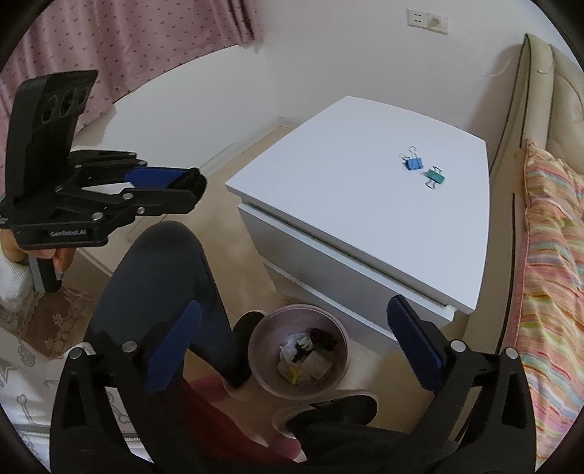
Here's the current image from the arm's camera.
The spot at pixel (x=387, y=401) is at a depth of 454 millimetres.
The distance separating the spot at pixel (x=211, y=369) and the spot at pixel (x=387, y=401) is roughly 524 millimetres.
From the lens, the spot at pixel (x=126, y=224) is about 113 millimetres away.
The distance from the camera to the spot at pixel (x=338, y=265) comes out to 272 millimetres.
Weighing the spot at pixel (x=365, y=84) against the spot at pixel (x=323, y=309) for camera distance, the nearer is the spot at pixel (x=323, y=309).
The spot at pixel (x=211, y=369) lies at roughly 569 millimetres from the camera.
Relative to the camera, the spot at pixel (x=419, y=194) sits at a depth of 248 millimetres.
